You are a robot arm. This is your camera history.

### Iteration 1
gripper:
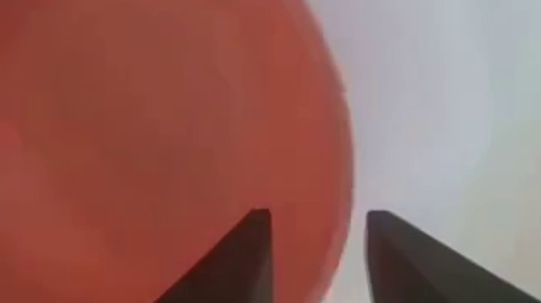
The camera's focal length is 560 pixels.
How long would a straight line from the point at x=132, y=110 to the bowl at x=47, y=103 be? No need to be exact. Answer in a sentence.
A straight line from the point at x=132, y=110 to the bowl at x=47, y=103 would be 3 cm long.

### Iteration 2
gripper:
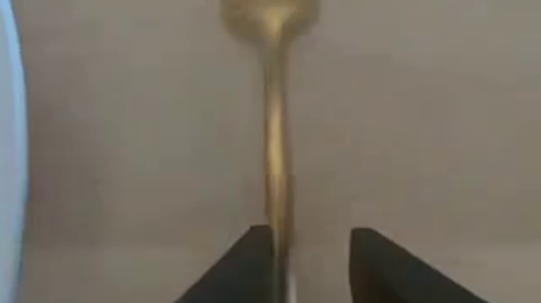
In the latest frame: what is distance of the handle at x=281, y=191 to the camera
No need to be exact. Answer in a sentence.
The depth of the handle at x=281, y=191 is 14 cm.
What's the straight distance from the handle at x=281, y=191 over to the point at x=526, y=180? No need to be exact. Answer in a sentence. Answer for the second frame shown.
The handle at x=281, y=191 and the point at x=526, y=180 sit about 6 cm from each other.
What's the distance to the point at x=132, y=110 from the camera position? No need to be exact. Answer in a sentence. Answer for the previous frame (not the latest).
The point at x=132, y=110 appears at a camera distance of 19 cm.
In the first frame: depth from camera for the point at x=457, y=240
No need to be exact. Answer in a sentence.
Seen from the camera, the point at x=457, y=240 lies at a depth of 20 cm.
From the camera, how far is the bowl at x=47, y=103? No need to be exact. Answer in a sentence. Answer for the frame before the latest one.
The bowl at x=47, y=103 lies at roughly 19 cm from the camera.
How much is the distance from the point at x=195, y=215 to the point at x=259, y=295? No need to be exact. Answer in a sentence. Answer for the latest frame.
The distance of the point at x=195, y=215 from the point at x=259, y=295 is about 7 cm.
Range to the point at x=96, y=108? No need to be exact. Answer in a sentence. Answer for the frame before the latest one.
From the lens, the point at x=96, y=108 is about 19 cm away.
